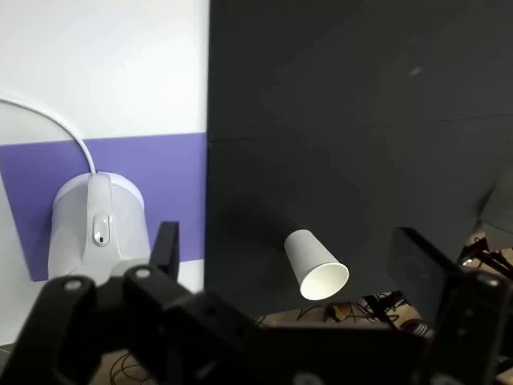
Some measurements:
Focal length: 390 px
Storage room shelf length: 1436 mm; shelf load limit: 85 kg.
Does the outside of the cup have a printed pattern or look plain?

The outside of the cup looks plain, with no printed pattern visible.

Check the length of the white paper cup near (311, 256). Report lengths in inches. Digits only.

5.0

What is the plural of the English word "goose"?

The plural of "goose" is "geese".

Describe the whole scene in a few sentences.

A white cup lies on its side on a black surface, between the dark jaws of a gripper. To the left, a white device with a cable rests on a purple and white area. Some cluttered items and wires are visible near the bottom right.

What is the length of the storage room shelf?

The storage room shelf is 1436 mm long.

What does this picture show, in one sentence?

It shows a gripper's view of a white cup on a dark surface, with a white corded device on a purple and white area beside it.

